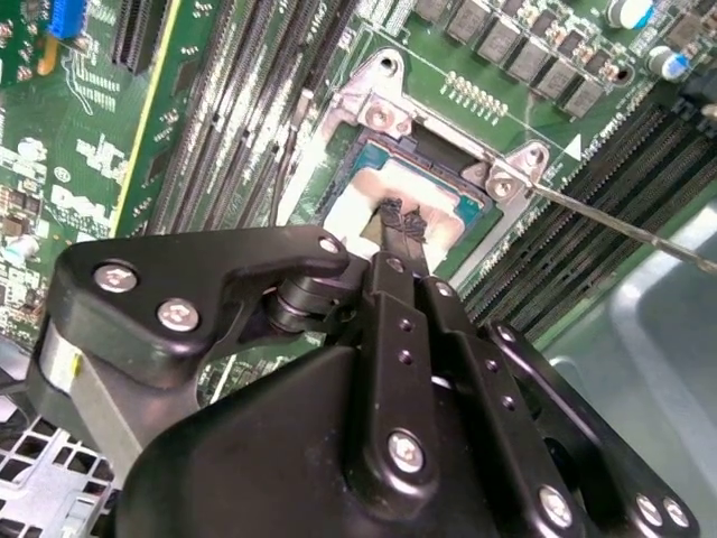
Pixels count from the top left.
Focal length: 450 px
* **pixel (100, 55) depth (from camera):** 5in
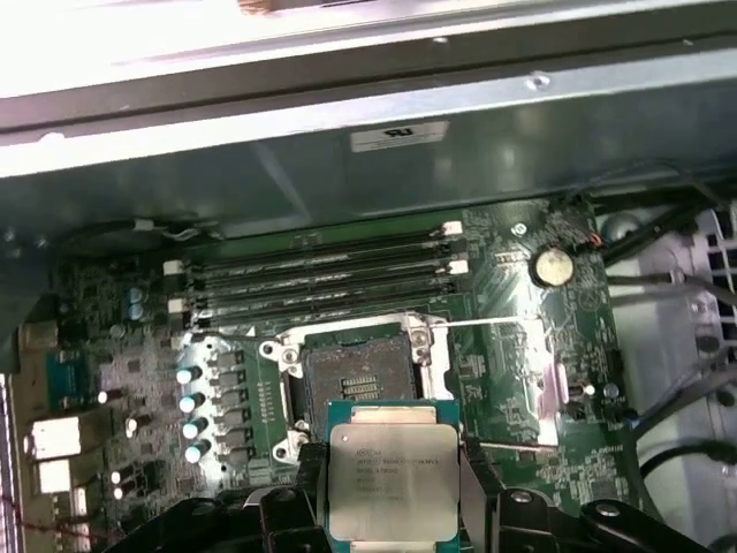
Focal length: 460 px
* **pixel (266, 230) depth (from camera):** 10in
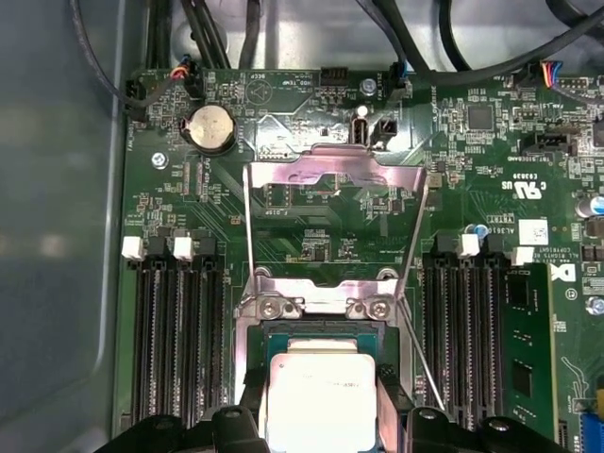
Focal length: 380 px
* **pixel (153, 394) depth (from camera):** 6in
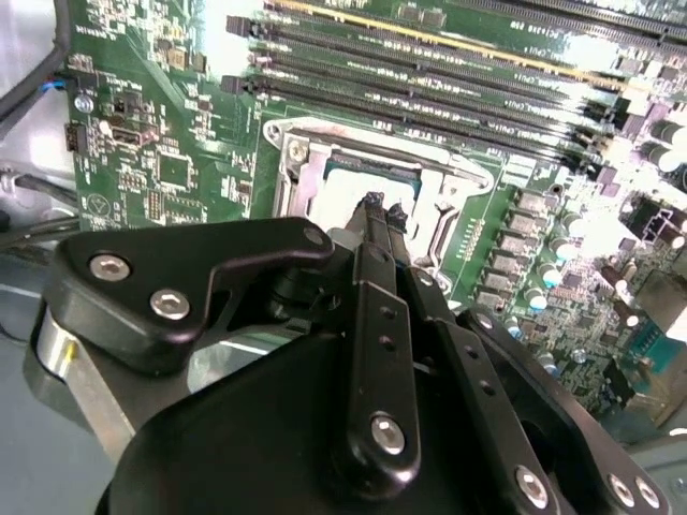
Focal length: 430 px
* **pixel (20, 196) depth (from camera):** 9in
